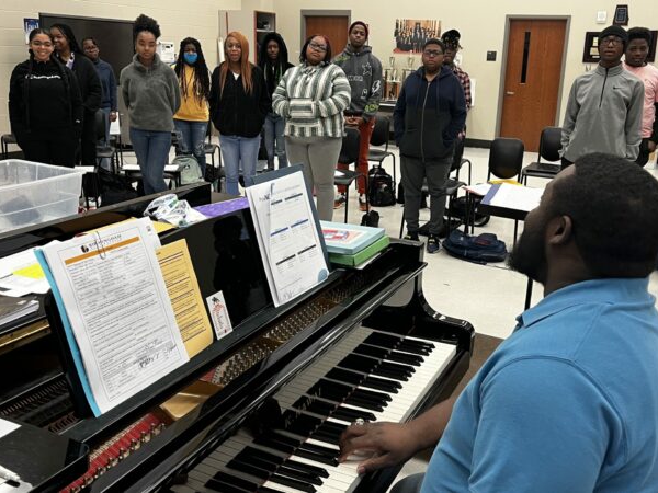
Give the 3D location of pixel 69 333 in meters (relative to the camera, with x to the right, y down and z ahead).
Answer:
(-0.44, 0.15, 1.13)

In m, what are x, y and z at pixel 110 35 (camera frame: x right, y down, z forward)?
(-2.90, -2.81, 8.75)

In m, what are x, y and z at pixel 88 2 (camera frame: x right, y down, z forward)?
(-3.15, -3.20, 8.65)

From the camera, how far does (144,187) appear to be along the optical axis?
564cm

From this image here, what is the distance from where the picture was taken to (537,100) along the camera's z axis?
9.93 meters

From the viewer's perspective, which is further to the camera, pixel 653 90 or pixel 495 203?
pixel 653 90

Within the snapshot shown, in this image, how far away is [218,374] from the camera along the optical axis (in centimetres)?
149

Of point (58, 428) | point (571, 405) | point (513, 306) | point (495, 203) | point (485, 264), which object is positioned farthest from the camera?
point (485, 264)

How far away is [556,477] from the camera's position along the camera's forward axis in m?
0.82

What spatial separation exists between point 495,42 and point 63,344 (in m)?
9.87

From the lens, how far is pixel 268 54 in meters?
6.25

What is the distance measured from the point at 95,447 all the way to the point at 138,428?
0.51 feet

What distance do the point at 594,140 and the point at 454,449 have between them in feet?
12.6

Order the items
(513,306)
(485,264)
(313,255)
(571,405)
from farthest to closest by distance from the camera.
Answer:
(485,264), (513,306), (313,255), (571,405)

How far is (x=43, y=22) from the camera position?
776 centimetres

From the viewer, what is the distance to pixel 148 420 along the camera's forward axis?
132 centimetres

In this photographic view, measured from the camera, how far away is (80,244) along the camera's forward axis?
1.17m

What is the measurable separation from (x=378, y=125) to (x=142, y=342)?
5657mm

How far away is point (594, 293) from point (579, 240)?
82mm

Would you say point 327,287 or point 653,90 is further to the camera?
point 653,90

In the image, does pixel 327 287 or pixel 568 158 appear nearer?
pixel 327 287

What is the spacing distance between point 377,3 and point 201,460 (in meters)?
10.3

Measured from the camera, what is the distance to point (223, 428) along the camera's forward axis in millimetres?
1258
